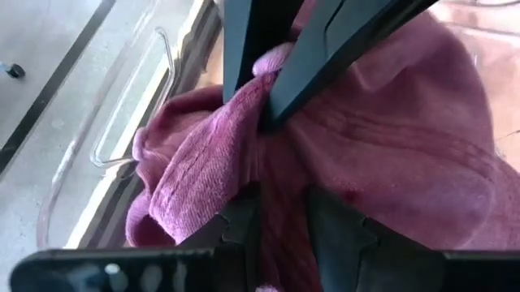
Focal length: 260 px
hand lined up w/ the purple hat seen at (390, 146) to within 2 centimetres? Answer yes or no.
No.
